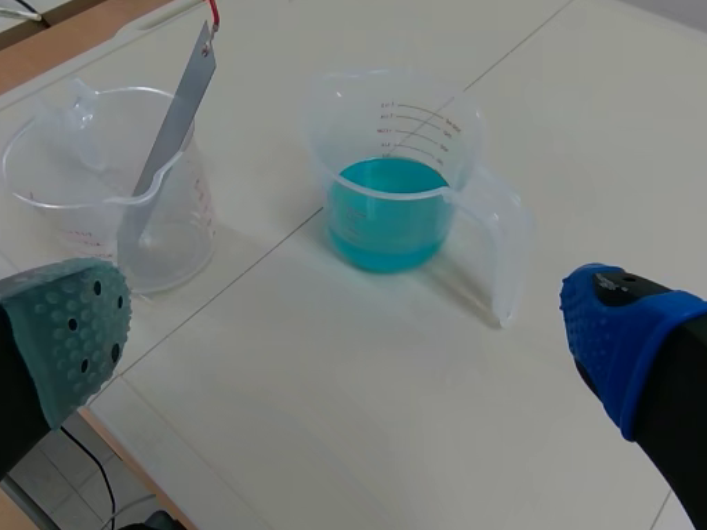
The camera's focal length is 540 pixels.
The camera depth at pixel (182, 113) is 27.0cm.
In camera coordinates, pixel (588, 438) has a depth of 27.4cm.
The z-distance from the camera to pixel (198, 3) is 53.0cm.
Looking at pixel (471, 229) and pixel (15, 10), the camera sits closer to pixel (471, 229).
Going straight from pixel (471, 229) to pixel (198, 3) covers 36.8cm.
